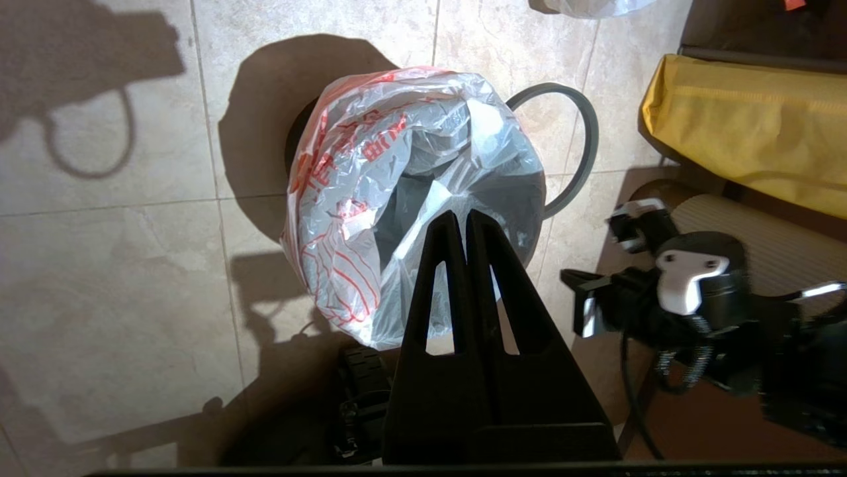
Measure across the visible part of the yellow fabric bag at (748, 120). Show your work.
Actual span ≈ 19.3 cm
Opposite edges: (741, 183), (755, 66)
Span in pixels = √((755 - 741)² + (183 - 66)²) = 118 px
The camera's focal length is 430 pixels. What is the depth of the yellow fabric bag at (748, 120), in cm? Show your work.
Distance from the camera = focal length · actual span / span in pixels = 430 · 19.3 / 118 = 70.3 cm
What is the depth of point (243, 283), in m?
0.65
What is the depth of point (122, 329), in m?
0.61
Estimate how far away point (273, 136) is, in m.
0.58
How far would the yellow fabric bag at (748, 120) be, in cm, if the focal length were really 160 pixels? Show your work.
Distance from the camera = focal length · actual span / span in pixels = 160 · 19.3 / 118 = 26.2 cm
